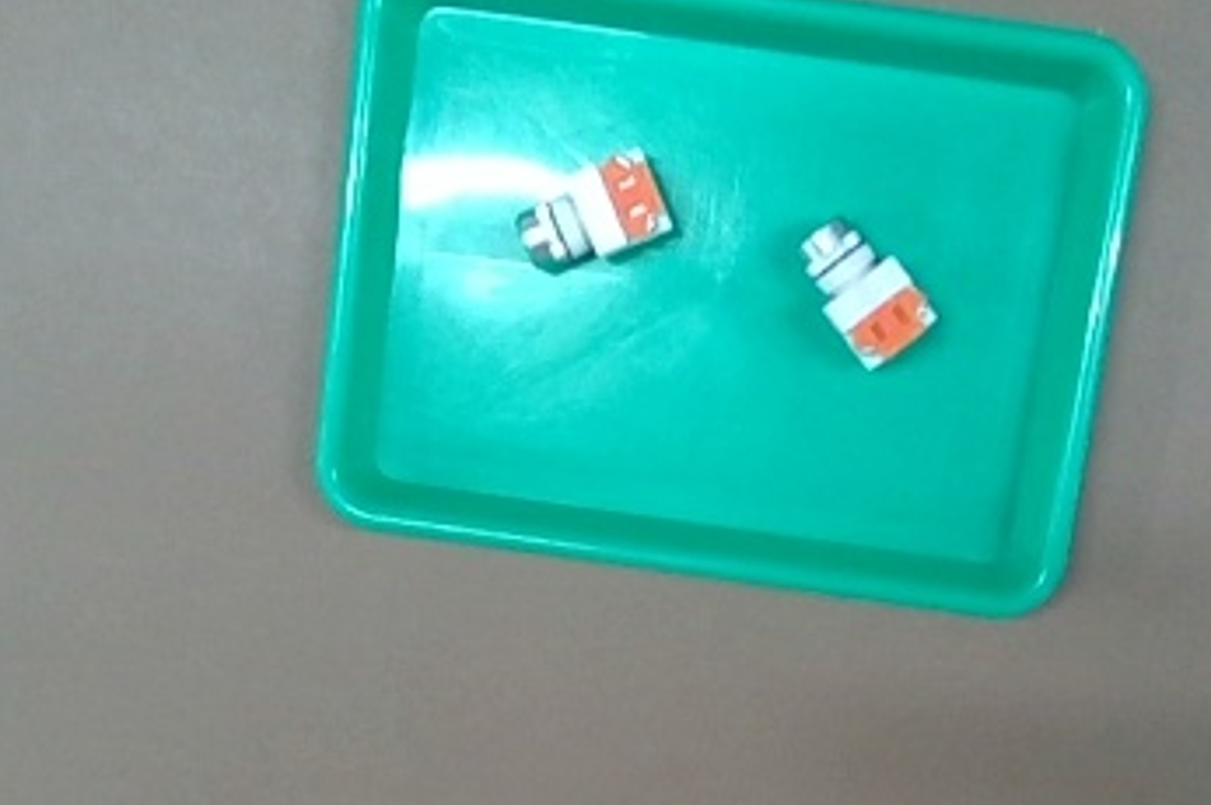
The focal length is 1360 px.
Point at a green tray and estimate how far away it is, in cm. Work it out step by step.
Pixel: (663, 404)
Edge pixels: (339, 231), (1103, 332)
Apparent size = √((1103 − 339)² + (332 − 231)²) = 771 px
Actual size ≈ 33.5 cm
Distance from the camera = focal length × actual size / apparent size = 1360 × 33.5 / 771 = 59.1 cm
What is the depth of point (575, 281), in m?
0.614
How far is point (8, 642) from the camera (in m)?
0.645
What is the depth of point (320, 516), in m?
0.632
